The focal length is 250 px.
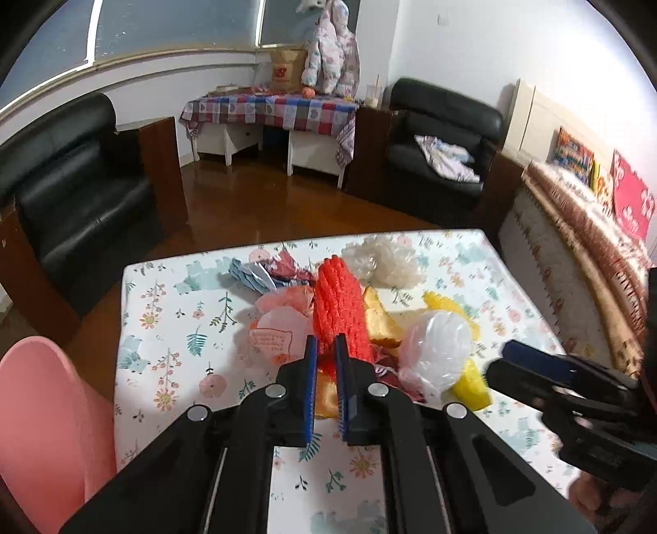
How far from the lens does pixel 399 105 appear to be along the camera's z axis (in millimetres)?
1373

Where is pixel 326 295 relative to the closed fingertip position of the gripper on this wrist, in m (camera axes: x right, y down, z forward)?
(0.000, -0.025, 0.022)

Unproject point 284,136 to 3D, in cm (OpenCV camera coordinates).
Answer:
(-35.9, -119.4, 185.7)

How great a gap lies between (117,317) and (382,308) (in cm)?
95.2

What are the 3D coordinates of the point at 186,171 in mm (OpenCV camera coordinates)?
(-1065, -817, 1577)

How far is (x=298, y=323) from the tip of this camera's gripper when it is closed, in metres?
0.05

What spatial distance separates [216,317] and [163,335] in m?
0.06

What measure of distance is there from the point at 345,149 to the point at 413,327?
50.48 inches

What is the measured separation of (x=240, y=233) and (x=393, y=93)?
138.7 centimetres

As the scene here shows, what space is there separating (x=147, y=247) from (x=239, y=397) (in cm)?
104.1

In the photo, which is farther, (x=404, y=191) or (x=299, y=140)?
(x=299, y=140)

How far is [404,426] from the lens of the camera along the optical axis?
2.39 inches

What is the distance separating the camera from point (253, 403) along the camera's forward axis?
73 mm

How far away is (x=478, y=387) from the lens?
176 millimetres

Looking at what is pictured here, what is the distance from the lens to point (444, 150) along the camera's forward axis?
1.16 metres

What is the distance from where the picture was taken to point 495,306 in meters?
0.27

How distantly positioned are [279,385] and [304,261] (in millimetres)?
205

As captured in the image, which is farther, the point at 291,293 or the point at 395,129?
the point at 395,129

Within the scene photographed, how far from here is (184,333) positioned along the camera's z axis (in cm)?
20.3

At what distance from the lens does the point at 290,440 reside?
0.220 feet

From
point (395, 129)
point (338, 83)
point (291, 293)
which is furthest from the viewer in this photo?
point (338, 83)

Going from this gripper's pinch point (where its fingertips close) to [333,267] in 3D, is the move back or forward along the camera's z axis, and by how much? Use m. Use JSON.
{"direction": "forward", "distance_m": 0.042}

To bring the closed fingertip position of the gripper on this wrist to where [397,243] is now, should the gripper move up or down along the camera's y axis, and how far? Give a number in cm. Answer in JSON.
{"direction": "up", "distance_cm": 7.0}

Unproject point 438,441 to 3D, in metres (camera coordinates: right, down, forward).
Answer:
(0.035, 0.051, 0.062)

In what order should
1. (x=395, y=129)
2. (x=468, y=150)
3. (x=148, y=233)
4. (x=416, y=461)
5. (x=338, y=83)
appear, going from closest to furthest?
(x=416, y=461) → (x=148, y=233) → (x=395, y=129) → (x=468, y=150) → (x=338, y=83)

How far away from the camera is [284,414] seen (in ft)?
0.24
